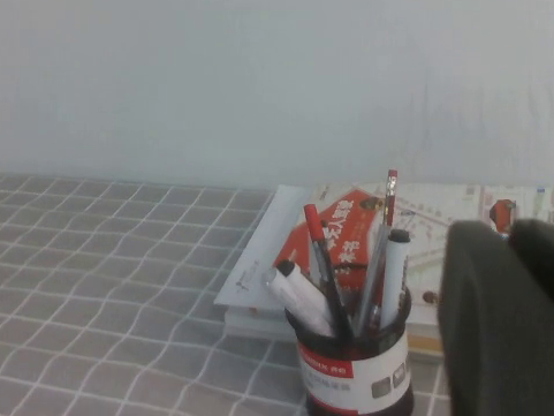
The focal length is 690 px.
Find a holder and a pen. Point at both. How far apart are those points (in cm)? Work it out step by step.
Holder: at (357, 378), depth ≈ 47.4 cm
Pen: at (334, 300), depth ≈ 48.3 cm
Offset across the image ≈ 5.3 cm
Depth offset = 48.3 - 47.4 = 0.9 cm
Distance = sqrt(offset across the image^2 + depth offset^2) = sqrt(5.3^2 + 0.9^2) = 5.4 cm
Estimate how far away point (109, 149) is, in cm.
93.7
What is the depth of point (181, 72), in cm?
83.1
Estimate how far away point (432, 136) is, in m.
0.747
